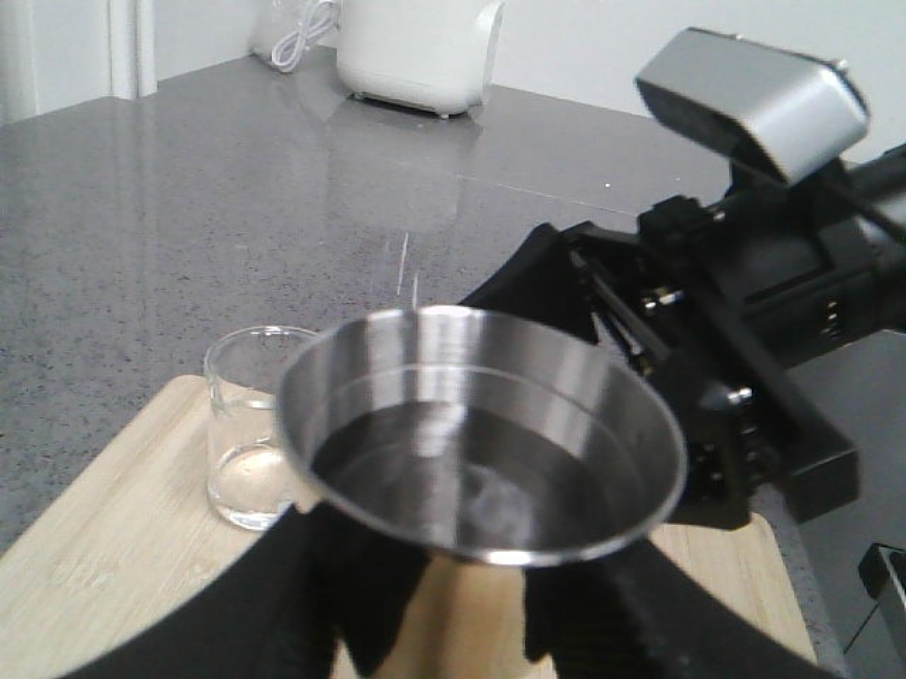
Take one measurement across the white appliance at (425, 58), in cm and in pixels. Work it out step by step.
Real size ≈ 20.1 cm
Endpoints: (337, 58), (493, 58)
Apparent size = 493 − 337 = 156 px
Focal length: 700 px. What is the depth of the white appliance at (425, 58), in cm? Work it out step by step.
Distance = focal length × real size ÷ apparent size = 700 × 20.1 ÷ 156 = 90.2 cm
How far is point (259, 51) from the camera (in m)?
1.014
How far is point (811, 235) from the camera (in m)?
0.228
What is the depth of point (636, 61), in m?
1.160
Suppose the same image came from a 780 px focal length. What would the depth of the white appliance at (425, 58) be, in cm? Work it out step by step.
Distance = focal length × real size ÷ apparent size = 780 × 20.1 ÷ 156 = 100.5 cm
